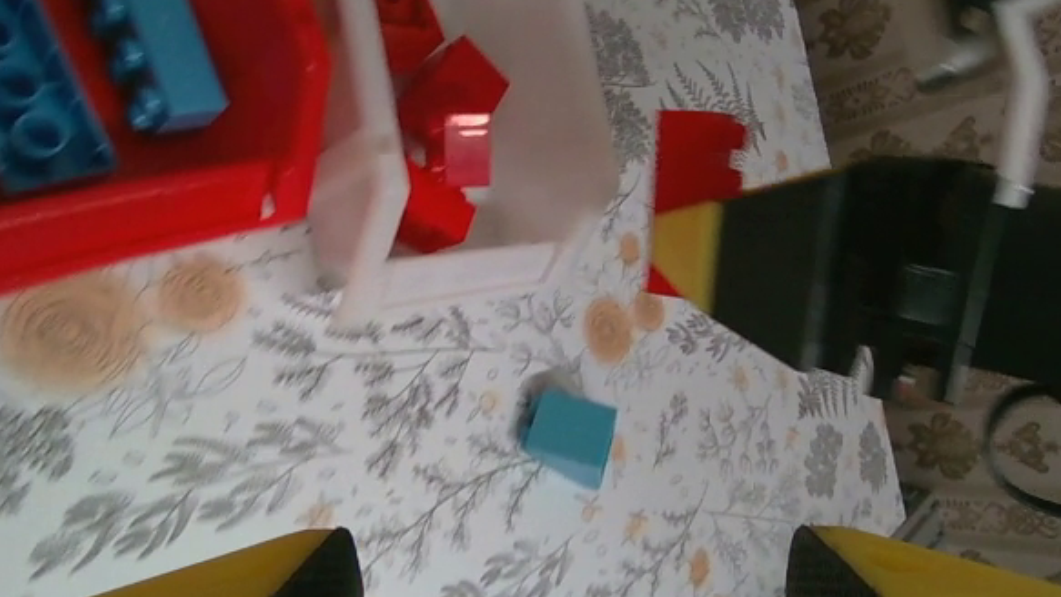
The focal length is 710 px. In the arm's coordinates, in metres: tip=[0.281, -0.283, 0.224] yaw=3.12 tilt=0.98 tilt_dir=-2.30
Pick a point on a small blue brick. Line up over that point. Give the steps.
Small blue brick: pixel (572, 428)
Spot straight below the gripper: (145, 507)
Offset right in the picture ≈ 0.178 m
Offset up in the picture ≈ 0.031 m
Picture right, in the arm's axes = (cos(yaw), sin(yaw)) = (cos(3.12), sin(3.12)) = (-1.000, 0.022)
Picture up, in the arm's axes = (-sin(yaw), cos(yaw)) = (-0.022, -1.000)
Move = offset right · picture right + offset up · picture up = 0.178 · (-1.000, 0.022) + 0.031 · (-0.022, -1.000) = (-0.179, -0.027) m
Target = tip + move = (0.281, -0.283) + (-0.179, -0.027) = (0.102, -0.310) m
Distance to move = √((-0.179)² + (-0.027)²) = 0.181 m
Lined up before the move (within 0.02 m)? 0.181 ≥ 0.02, so no
